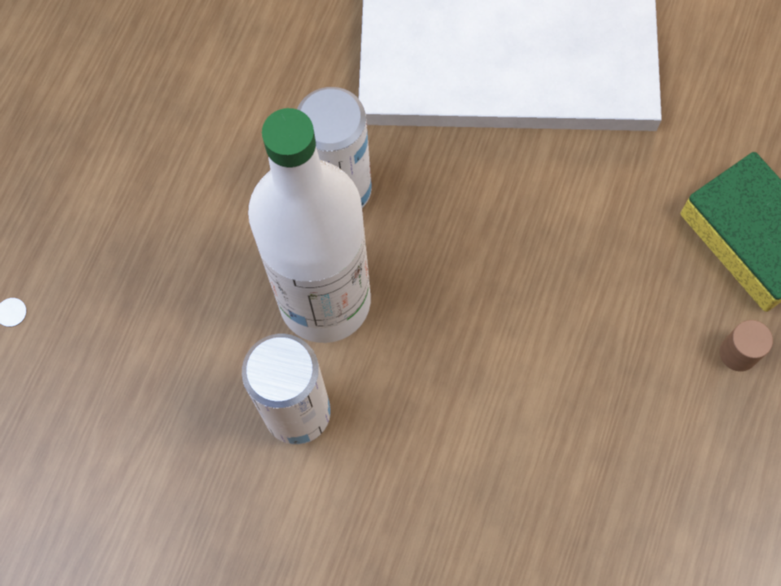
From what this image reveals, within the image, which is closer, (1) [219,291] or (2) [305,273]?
(2) [305,273]

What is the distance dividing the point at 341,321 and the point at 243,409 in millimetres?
109

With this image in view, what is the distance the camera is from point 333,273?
2.567 ft

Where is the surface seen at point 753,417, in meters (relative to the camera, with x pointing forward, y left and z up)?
(0.901, -0.288, -0.098)

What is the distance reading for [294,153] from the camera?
65.0 centimetres

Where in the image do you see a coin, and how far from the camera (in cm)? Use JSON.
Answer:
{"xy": [12, 312], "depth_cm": 93.7}

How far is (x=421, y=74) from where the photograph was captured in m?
0.98

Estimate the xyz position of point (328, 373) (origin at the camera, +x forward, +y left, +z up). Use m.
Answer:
(0.918, 0.050, -0.065)

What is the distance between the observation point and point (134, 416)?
2.984 ft

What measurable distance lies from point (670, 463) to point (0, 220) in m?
0.59

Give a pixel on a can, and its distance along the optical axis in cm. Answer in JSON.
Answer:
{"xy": [287, 387], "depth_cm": 77.7}

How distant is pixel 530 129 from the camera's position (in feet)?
3.24

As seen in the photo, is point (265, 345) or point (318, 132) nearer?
point (265, 345)

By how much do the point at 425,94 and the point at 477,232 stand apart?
12.8 centimetres

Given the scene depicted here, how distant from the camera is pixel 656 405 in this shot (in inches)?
35.65

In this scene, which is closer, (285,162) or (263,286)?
(285,162)

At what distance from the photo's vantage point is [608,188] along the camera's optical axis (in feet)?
3.17

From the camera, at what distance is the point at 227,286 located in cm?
94.4

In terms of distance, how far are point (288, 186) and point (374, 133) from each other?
308 mm
